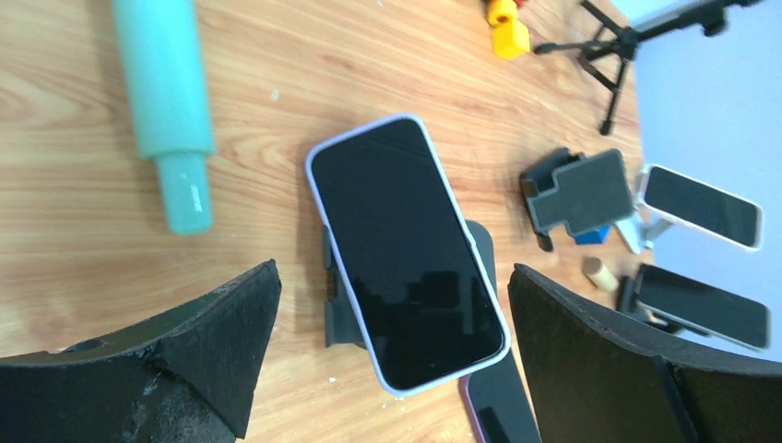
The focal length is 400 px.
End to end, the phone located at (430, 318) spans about 15 cm.
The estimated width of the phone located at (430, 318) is 7 cm.
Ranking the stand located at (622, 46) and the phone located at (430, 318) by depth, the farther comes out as the stand.
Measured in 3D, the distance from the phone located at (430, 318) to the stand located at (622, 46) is 45 cm.
